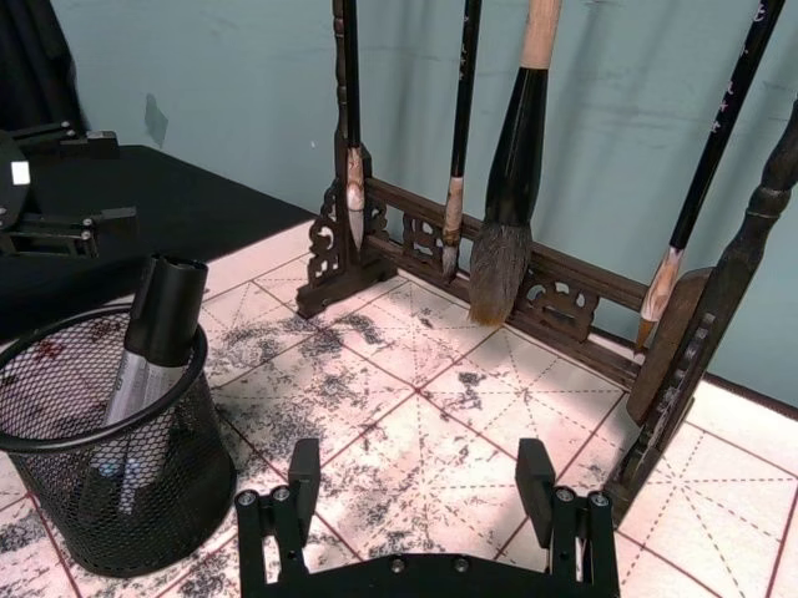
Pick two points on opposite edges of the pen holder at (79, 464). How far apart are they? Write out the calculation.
Physical size: about 12.6 cm
Edges: (85, 314), (143, 573)
Size in the image = sqrt((143 - 85)^2 + (573 - 314)^2) = 265 px
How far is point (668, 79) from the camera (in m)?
0.299
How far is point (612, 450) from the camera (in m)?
0.288
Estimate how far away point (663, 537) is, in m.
0.245
